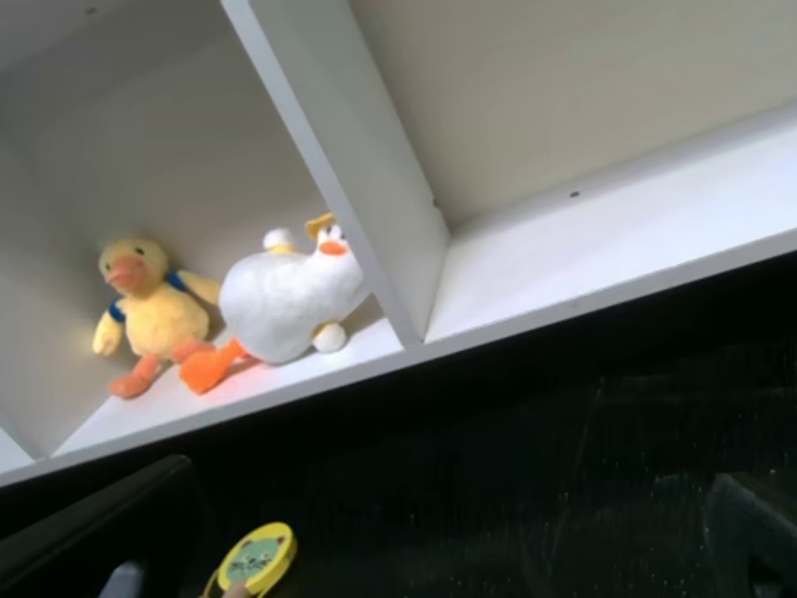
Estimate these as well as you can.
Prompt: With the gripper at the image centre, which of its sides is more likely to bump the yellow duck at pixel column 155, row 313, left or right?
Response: Left

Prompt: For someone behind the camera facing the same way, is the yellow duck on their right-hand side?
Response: No

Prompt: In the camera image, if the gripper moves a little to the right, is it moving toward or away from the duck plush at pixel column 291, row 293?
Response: Away from

